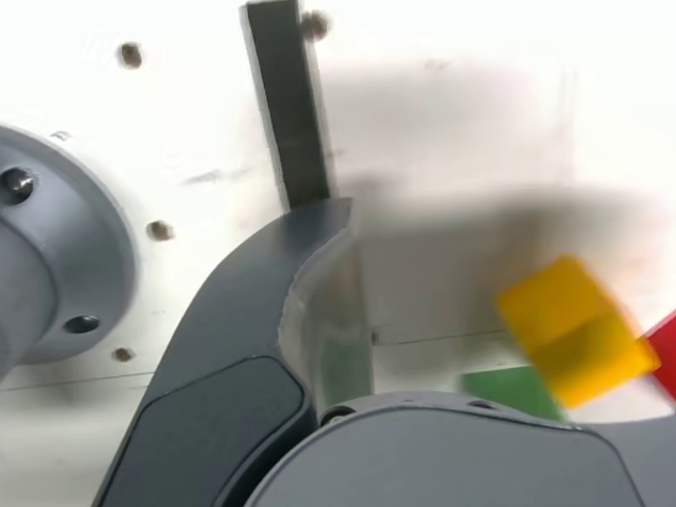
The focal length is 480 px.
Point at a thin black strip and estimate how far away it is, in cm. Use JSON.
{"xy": [283, 80], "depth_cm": 16.9}
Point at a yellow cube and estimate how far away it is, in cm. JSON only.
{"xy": [571, 329], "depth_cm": 18.9}
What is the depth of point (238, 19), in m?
0.159
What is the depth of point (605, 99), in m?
0.178
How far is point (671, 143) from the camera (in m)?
0.188
